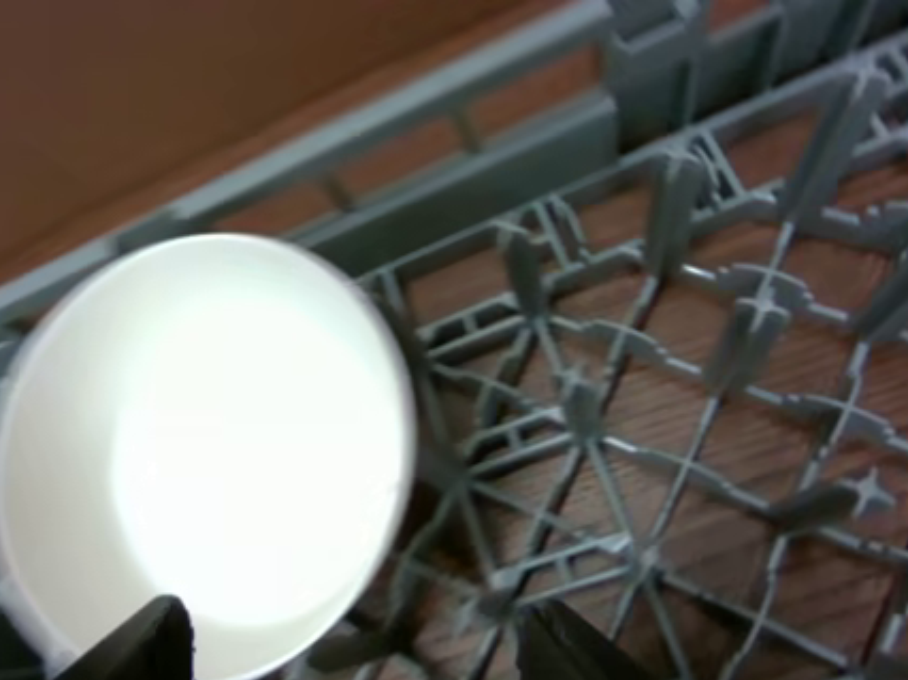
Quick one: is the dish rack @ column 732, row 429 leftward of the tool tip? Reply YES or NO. NO
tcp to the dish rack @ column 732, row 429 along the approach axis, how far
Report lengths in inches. 6.1 inches
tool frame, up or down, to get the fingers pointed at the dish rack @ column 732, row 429 down
